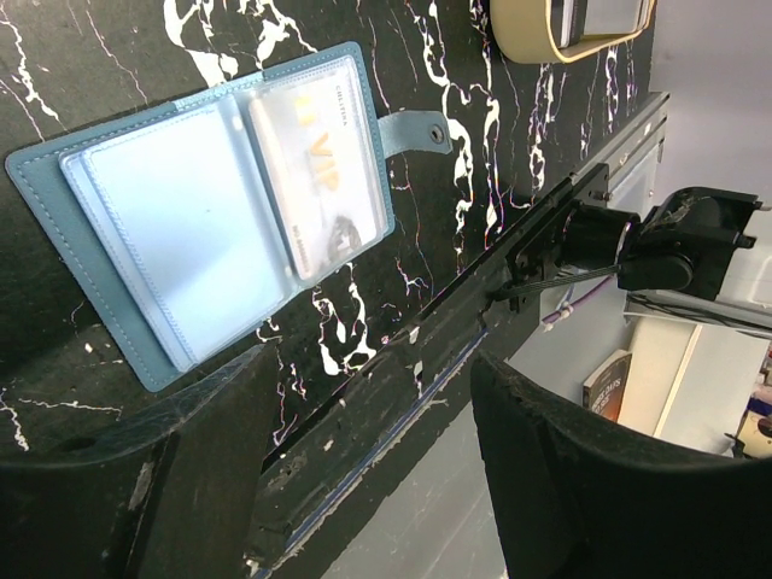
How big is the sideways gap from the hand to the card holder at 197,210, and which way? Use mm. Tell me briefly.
About 70 mm left.
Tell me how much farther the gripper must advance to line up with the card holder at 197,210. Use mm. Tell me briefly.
Something like 63 mm.
